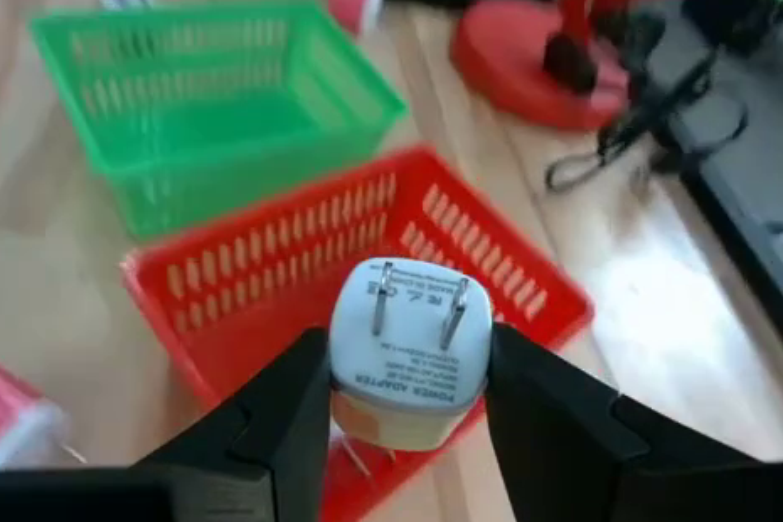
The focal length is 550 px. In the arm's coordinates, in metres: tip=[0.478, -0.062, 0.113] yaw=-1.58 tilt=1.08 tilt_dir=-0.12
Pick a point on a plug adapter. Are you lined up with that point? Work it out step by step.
Plug adapter: pixel (403, 356)
Where the gripper would land, going straight down: (422, 360)
Error right in the image ≈ -0.006 m
Error up in the image ≈ -0.005 m
Image right, in the arm's axes = (cos(yaw), sin(yaw)) = (cos(-1.58), sin(-1.58)) = (-0.009, -1.000)
Image up, in the arm's axes = (-sin(yaw), cos(yaw)) = (1.000, -0.009)
Move = error right * image right + error up * image up = -0.006 * (-0.009, -1.000) + (-0.005) * (1.000, -0.009) = (-0.005, 0.006) m
New position = tip + move = (0.478, -0.062) + (-0.005, 0.006) = (0.473, -0.056) m
Length of the move = sqrt((-0.005)^2 + 0.006^2) = 0.008 m
Lined up (within 0.02 m)? 0.008 < 0.02, so yes
